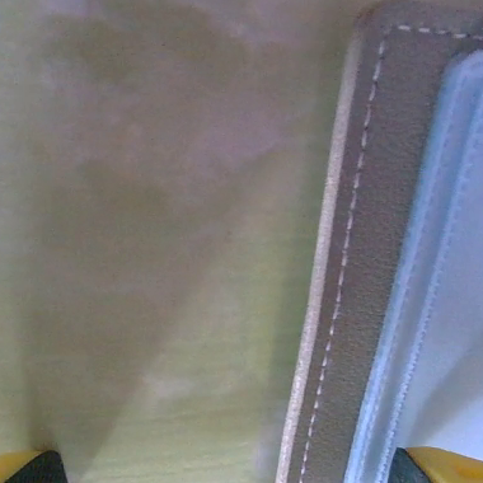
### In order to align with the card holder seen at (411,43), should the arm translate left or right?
right

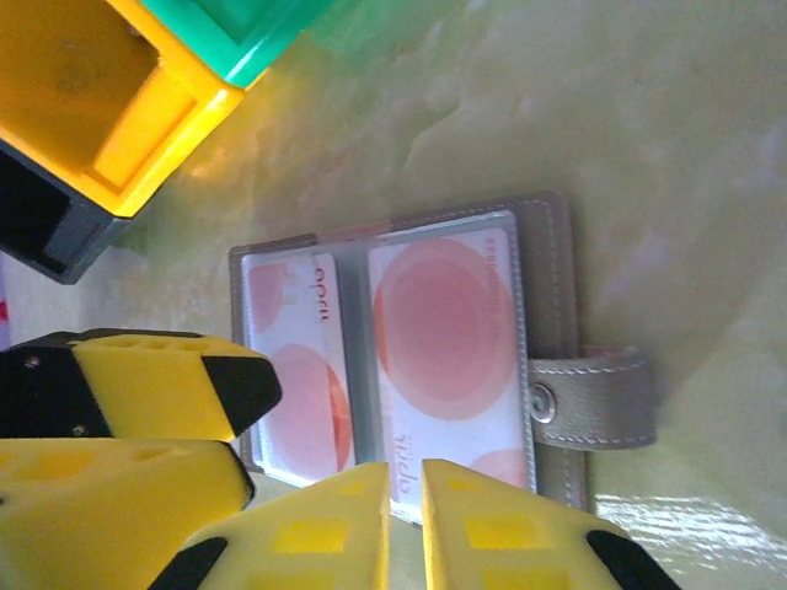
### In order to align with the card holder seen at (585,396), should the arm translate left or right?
right

